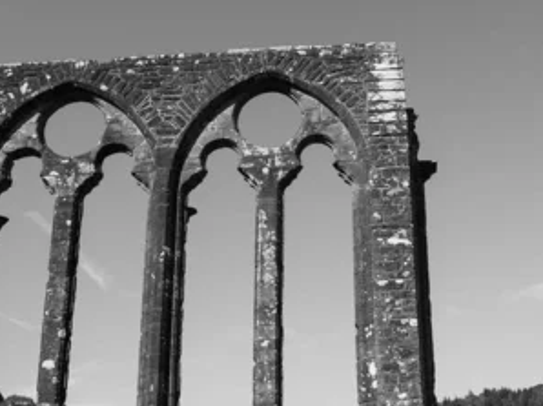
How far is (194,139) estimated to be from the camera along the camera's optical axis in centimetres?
1080

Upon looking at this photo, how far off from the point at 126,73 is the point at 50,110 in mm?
1154

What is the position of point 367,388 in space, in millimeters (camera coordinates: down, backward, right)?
(2036, -9125, 1049)

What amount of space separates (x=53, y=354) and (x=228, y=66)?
4171 mm

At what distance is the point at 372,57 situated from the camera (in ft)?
34.6

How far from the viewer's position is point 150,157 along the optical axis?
1075 cm

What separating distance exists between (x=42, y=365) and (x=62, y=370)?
0.24 m

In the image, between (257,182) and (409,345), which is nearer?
(409,345)

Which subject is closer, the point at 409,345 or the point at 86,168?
the point at 409,345

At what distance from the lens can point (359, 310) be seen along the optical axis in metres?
9.61

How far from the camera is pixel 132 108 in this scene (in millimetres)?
10863

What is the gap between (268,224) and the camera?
401 inches

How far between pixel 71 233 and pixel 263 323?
2.66 metres

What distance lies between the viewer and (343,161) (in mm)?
10375

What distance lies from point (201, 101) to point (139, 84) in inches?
34.4

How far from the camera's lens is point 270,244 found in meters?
10.1

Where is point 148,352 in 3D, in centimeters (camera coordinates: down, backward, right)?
(171, -962, -141)

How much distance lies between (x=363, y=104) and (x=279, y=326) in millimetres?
2906

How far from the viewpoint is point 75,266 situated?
10.4 m

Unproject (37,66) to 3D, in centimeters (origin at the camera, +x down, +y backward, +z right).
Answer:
(-177, -1121, -304)
